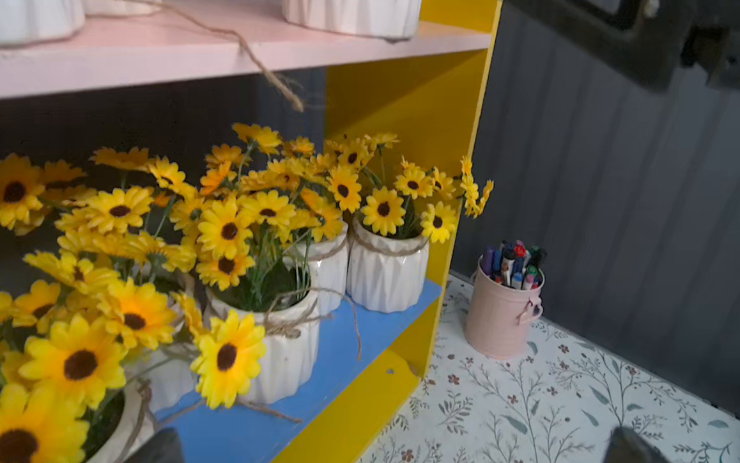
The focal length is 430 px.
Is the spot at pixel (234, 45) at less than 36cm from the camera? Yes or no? yes
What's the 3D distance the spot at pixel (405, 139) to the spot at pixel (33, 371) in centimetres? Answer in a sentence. It comes to 36.9cm.
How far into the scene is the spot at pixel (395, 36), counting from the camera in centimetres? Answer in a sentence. The camera is 26.0cm from the spot at pixel (395, 36).
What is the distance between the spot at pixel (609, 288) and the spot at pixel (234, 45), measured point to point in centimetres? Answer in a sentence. My estimate is 70.1cm.
